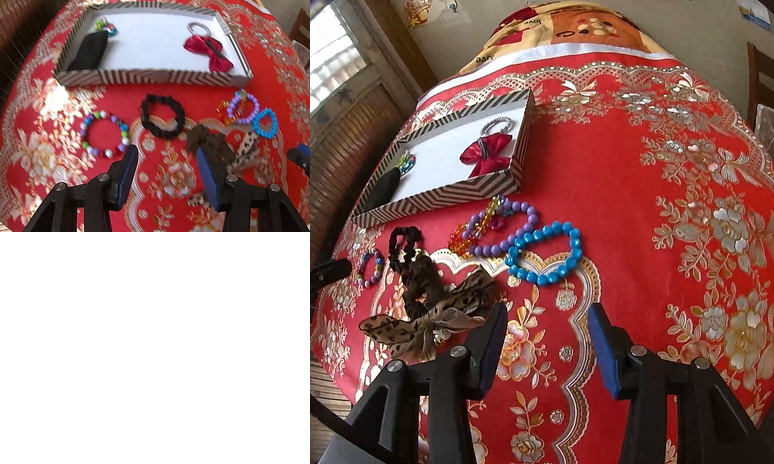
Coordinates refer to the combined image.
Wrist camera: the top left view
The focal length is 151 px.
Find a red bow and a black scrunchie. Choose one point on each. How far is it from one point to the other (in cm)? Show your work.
Red bow: at (207, 49), depth ≈ 26.8 cm
Black scrunchie: at (161, 100), depth ≈ 21.7 cm
Offset in the image plane ≈ 13.7 cm
Depth offset = 26.8 − 21.7 = 5.1 cm
Straight-line distance = √(offset in the image plane² + depth offset²) = √(13.7² + 5.1²) = 14.6 cm
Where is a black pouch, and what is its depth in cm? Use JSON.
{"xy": [90, 51], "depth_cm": 21.1}
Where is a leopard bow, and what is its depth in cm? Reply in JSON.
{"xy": [246, 149], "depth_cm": 19.5}
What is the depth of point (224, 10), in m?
0.377
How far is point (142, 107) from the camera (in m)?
0.205
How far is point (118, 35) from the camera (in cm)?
27.3
